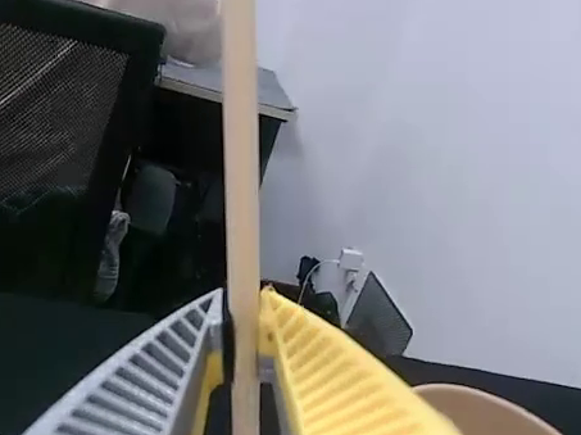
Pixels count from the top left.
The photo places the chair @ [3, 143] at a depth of 62.3 cm.
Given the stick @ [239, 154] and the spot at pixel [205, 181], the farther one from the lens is the spot at pixel [205, 181].
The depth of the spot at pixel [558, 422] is 54.8 cm.
